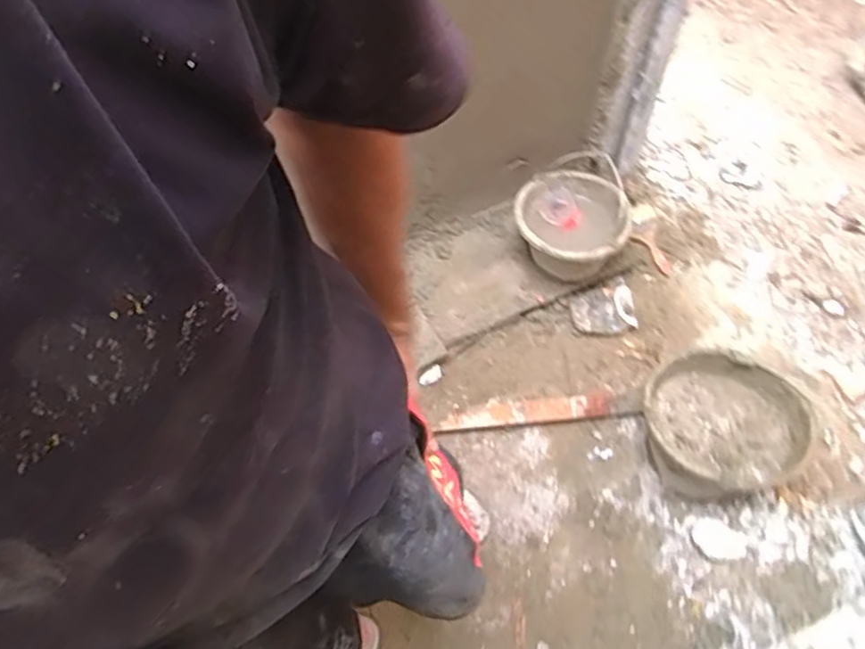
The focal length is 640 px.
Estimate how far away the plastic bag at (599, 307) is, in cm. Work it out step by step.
Edges: (572, 323), (633, 301)
Actual size ~ 15.2 cm
Apparent size = sqrt((633 - 572)**2 + (323 - 301)**2) = 65 px
Distance = focal length * actual size / apparent size = 640 * 15.2 / 65 = 149.7 cm
